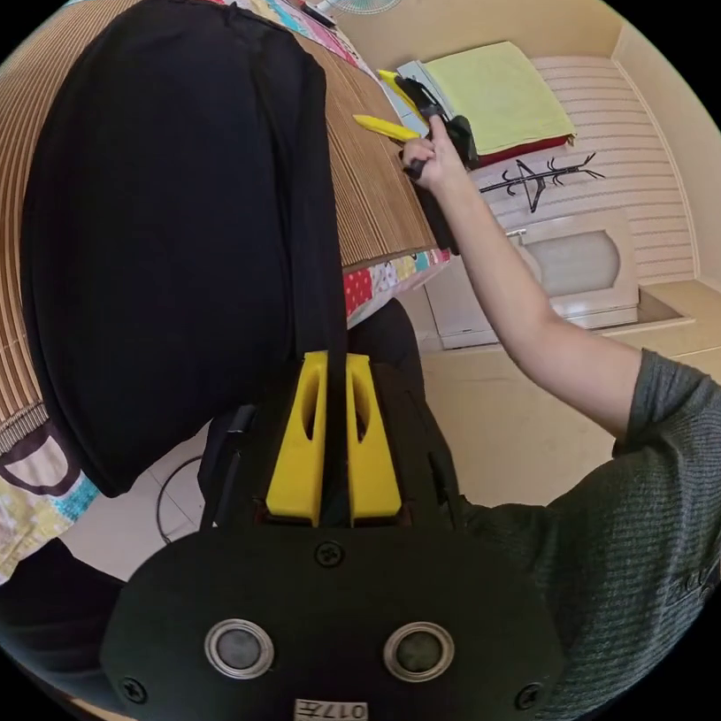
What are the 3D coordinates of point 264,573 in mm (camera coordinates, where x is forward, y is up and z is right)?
(39, -46, -20)

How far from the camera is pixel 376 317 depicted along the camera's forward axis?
471 mm

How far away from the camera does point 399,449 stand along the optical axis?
3.04 inches

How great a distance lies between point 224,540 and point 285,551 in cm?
1.5

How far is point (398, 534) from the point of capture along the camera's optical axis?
50 millimetres

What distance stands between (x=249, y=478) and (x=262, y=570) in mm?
29

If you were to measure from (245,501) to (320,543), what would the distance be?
0.03 meters

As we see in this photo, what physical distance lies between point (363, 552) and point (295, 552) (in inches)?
0.60

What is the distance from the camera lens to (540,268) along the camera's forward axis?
5.760 ft

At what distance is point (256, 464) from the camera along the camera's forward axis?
0.07m

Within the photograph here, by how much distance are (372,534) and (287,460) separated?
0.03m

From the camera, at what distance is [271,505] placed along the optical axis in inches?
2.30

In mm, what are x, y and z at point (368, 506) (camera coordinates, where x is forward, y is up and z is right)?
(62, -40, 3)

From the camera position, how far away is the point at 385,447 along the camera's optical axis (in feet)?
0.26

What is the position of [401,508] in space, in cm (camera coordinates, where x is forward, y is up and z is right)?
(6.2, -4.1, 1.2)

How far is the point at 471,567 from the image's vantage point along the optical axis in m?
0.04

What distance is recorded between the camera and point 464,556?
45 millimetres
